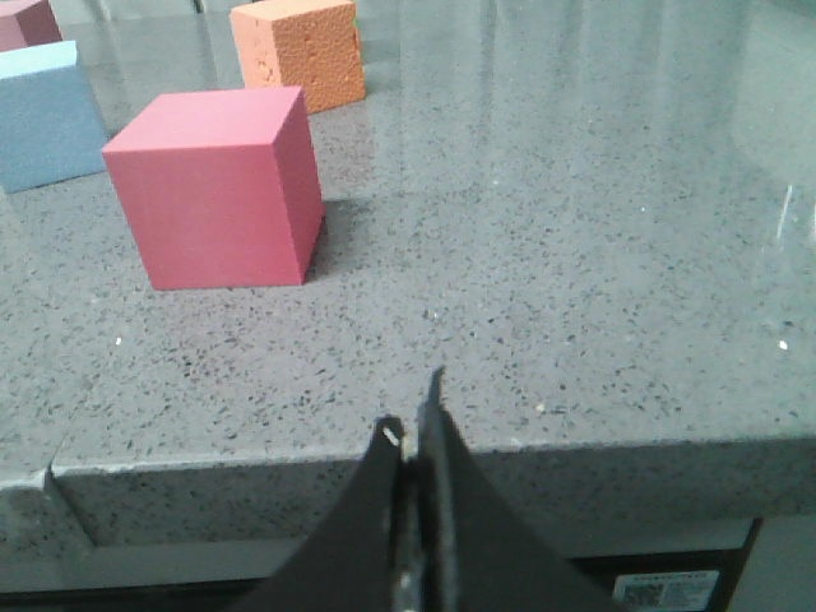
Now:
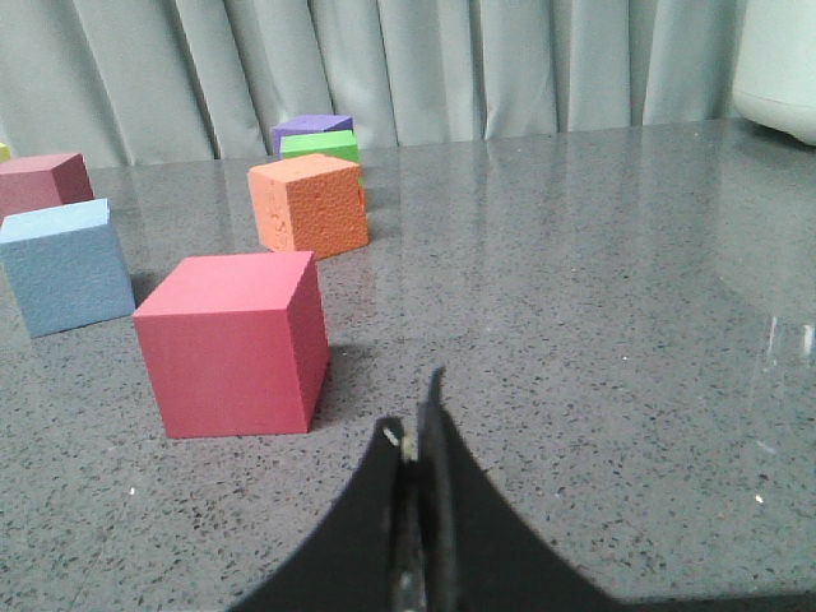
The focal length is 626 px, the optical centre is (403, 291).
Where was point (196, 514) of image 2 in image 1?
[187, 362]
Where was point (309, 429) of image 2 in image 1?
[303, 281]
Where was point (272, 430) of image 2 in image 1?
[264, 281]
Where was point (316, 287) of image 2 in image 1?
[308, 133]
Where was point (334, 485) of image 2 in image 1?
[331, 334]
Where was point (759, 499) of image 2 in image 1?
[783, 345]
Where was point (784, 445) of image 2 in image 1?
[813, 293]
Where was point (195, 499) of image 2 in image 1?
[185, 348]
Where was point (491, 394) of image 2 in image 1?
[498, 246]
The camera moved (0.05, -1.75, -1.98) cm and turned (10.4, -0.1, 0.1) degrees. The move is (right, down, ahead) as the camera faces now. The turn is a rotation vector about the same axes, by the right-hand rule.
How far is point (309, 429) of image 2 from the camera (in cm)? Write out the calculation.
In image 1: (303, 281)
Lens distortion: small
With the camera's turn undone = (303, 281) rotated by (-10.4, 0.1, -0.1) degrees = (303, 396)
Parallax in y = 396 - 429 = -33 px
Pixels from centre = 396 - 291 = 105 px
Depth = (focal length * move down - pixels from centre * move ahead) / parallax = (626 * (-1.75) - 105 * (-1.98)) / (-33) = (-1095.5 - (-207.9)) / (-33) = -887.6 / (-33) = 26.9 cm
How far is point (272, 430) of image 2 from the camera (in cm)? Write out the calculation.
In image 1: (264, 281)
Lens distortion: small
With the camera's turn undone = (264, 281) rotated by (-10.4, 0.1, -0.1) degrees = (263, 396)
Parallax in y = 396 - 430 = -34 px
Pixels from centre = 396 - 291 = 105 px
Depth = (focal length * move down - pixels from centre * move ahead) / parallax = (626 * (-1.75) - 105 * (-1.98)) / (-34) = (-1095.5 - (-207.9)) / (-34) = -887.6 / (-34) = 26.1 cm
